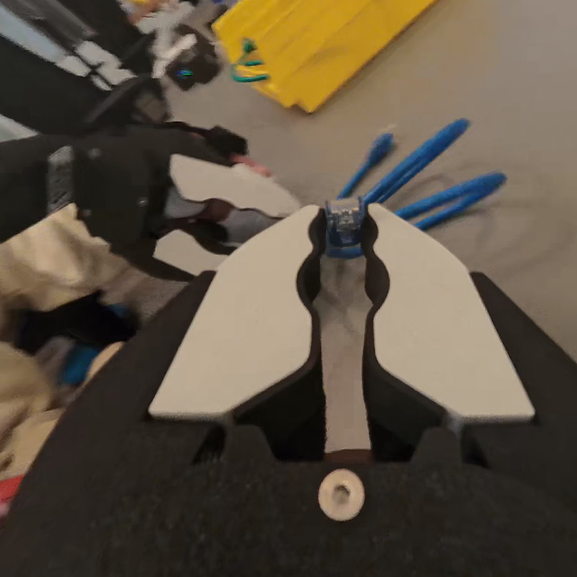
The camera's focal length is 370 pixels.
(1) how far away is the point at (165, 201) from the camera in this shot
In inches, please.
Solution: ~10.2 in
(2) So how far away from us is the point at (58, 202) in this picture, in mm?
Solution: ~246 mm
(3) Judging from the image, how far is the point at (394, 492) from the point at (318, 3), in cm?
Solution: ~42.5 cm
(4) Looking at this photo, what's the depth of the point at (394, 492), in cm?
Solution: ~5.2 cm
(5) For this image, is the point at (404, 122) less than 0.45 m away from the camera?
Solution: yes
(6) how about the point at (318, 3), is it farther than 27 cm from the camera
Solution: yes
